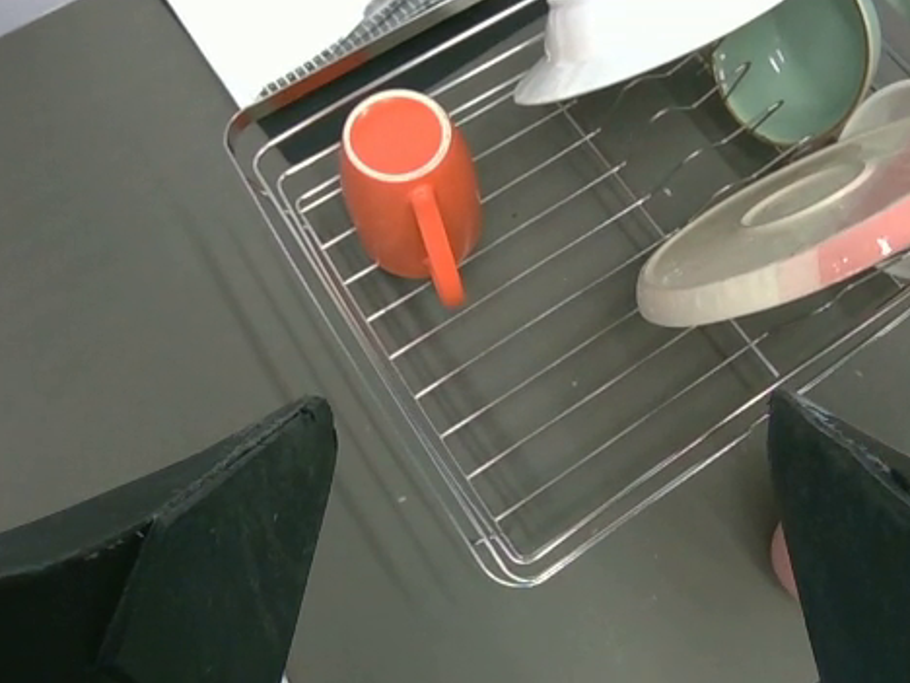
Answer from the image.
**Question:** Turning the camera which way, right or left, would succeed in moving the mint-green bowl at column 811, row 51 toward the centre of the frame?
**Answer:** Right.

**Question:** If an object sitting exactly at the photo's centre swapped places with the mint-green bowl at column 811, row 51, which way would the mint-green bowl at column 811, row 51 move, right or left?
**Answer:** Left.

